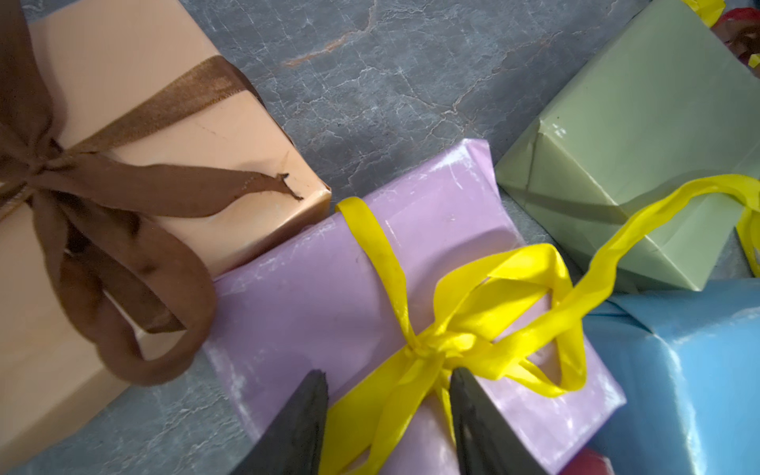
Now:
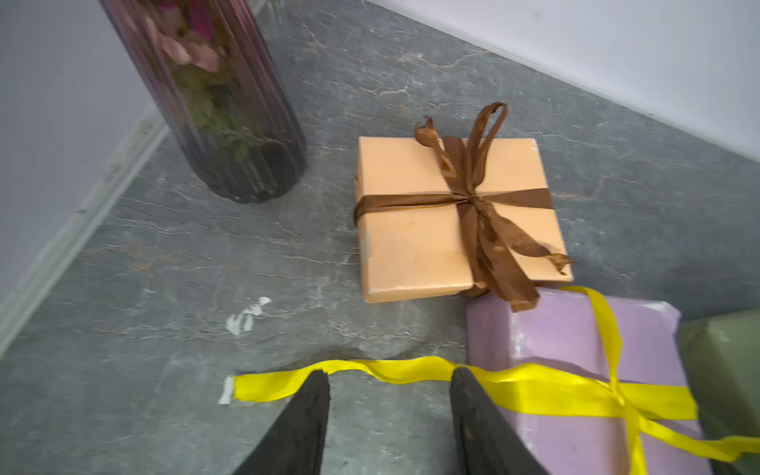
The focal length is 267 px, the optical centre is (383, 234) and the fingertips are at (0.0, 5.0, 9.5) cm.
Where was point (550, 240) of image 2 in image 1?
[261, 149]
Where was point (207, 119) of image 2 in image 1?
out of view
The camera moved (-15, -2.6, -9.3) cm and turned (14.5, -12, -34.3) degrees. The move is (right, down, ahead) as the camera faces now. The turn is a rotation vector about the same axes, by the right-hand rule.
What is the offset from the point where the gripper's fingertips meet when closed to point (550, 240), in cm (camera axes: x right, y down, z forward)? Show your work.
In image 1: (261, 149)
Lens distortion: small
Without the rotation = (261, 149) rotated by (-14.5, 12, 34.3) degrees = (368, 186)
Parallax in x = 368 − 550 = -182 px
Pixels from centre = 368 − 383 = -15 px
Depth = (focal length × move right − pixels from centre × move ahead) ÷ parallax = (267 × (-15) − (-15) × (-9.3)) ÷ (-182) = (-4005 − 139.5) ÷ (-182) = -4144.5 ÷ (-182) = 22.8 cm
Right of the camera = (x − centre x) × depth ÷ focal length = (550 − 383) × 22.8 ÷ 267 = 14.3 cm
Down from the camera = (y − centre y) × depth ÷ focal length = (240 − 234) × 22.8 ÷ 267 = 0.5 cm
From the fingertips = (right, down, depth) − fingertips = (14.3, 0.5, 22.8) − (0.0, 5.0, 9.5) = (14.3, -4.5, 13.3) cm
Between the fingers? no
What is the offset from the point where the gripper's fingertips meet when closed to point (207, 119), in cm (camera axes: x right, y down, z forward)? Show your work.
In image 1: out of view, so can't triangulate
Depth by eye ≈ 18.3 cm
Right of the camera ≈ -12.1 cm
Down from the camera ≈ -7.4 cm
From the fingertips = (right, down, depth) − fingertips = (-12.1, -7.4, 18.3) − (0.0, 5.0, 9.5) = (-12.1, -12.4, 8.8) cm
Between the fingers? no
